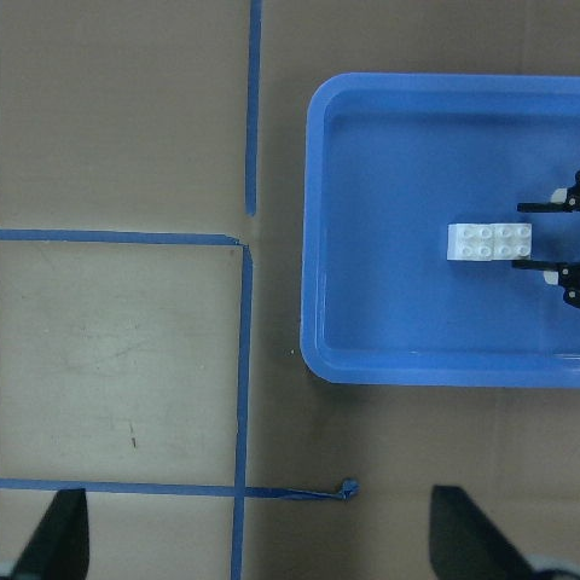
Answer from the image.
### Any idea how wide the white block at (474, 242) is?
3.1 cm.

